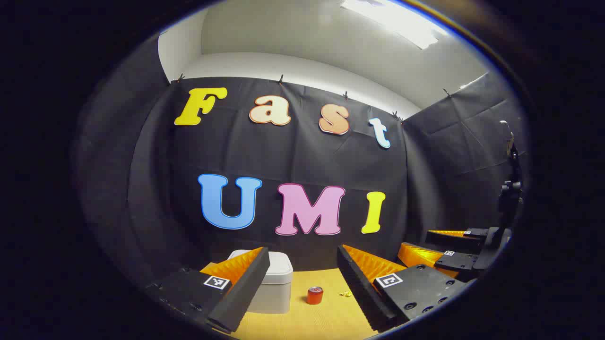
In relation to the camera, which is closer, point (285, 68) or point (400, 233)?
point (400, 233)

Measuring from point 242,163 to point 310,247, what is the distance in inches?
25.05

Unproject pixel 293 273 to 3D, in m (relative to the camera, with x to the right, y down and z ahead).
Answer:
(-0.056, 0.709, 0.761)

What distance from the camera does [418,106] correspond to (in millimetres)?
1912

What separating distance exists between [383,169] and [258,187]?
2.585 ft

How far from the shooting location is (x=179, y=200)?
61.0cm

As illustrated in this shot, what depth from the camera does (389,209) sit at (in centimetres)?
86.3

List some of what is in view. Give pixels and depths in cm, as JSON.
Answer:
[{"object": "bin", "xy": [279, 283], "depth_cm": 31.8}]

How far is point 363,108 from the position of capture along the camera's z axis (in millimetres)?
983

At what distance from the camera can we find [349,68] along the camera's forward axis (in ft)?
5.67

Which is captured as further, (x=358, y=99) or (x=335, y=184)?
(x=358, y=99)

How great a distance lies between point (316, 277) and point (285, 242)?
342 millimetres

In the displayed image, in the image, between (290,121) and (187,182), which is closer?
(187,182)

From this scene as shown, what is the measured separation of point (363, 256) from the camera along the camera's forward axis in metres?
0.11

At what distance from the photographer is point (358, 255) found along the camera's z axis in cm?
11.7

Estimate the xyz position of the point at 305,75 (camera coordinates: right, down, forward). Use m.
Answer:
(0.032, -1.199, 1.283)

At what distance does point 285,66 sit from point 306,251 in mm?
1887

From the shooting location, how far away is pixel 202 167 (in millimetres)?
663
